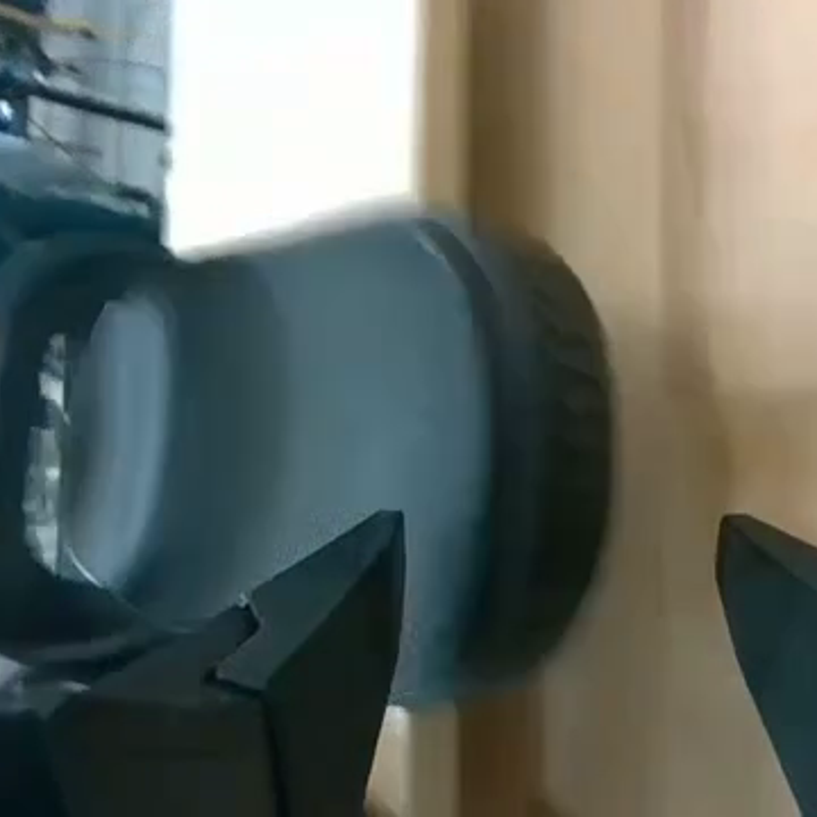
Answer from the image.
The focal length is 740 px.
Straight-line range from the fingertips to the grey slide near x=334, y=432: 5 centimeters.
